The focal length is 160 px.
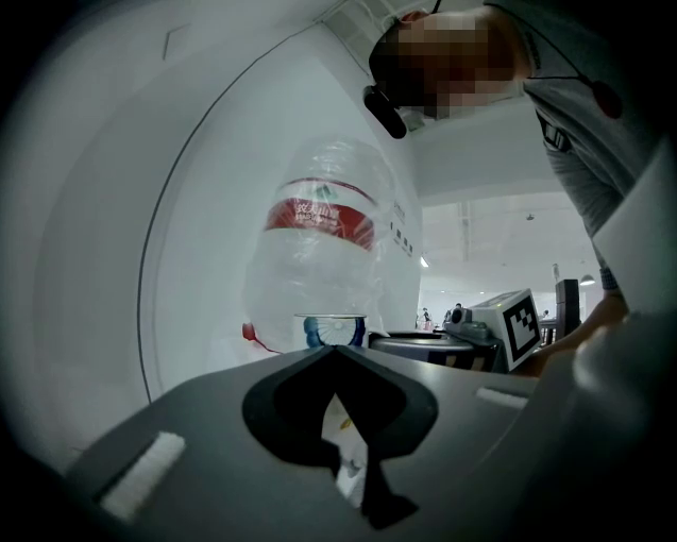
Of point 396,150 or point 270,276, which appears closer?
point 270,276

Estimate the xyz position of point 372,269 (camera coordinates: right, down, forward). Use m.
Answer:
(0.058, -0.003, 0.272)

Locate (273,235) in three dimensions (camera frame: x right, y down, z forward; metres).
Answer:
(-0.100, -0.055, 0.235)

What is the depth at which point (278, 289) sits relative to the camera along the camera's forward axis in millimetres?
221

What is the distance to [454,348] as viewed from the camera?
4.84 inches

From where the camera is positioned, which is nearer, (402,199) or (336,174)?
(336,174)

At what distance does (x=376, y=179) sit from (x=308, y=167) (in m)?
0.137

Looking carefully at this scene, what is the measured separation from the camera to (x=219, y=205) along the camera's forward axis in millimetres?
280

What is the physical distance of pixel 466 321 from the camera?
0.159 meters

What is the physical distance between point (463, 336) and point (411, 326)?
4.204ft

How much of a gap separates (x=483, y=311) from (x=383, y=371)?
156 mm

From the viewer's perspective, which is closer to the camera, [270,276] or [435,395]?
[435,395]

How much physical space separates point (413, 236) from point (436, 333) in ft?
4.179

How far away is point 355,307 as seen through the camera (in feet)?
0.796

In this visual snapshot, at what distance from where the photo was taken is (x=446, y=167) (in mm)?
1361

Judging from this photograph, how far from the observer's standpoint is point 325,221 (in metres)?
0.227

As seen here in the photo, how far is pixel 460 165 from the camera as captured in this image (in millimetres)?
1267
